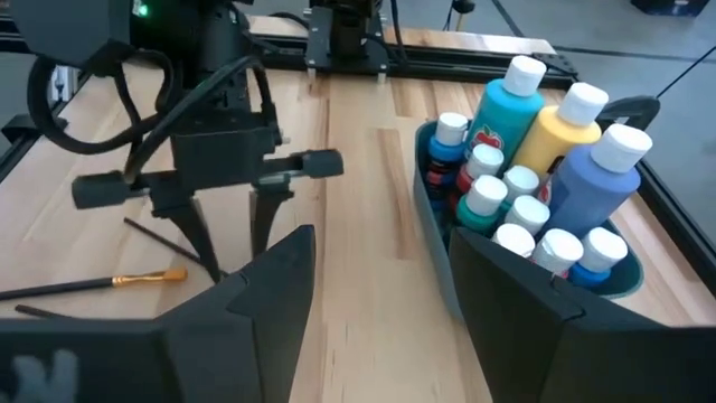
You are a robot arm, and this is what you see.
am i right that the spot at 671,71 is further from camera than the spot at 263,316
yes
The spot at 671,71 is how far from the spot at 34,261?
~3582 mm
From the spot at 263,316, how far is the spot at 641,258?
~451 mm
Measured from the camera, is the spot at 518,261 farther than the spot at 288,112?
no
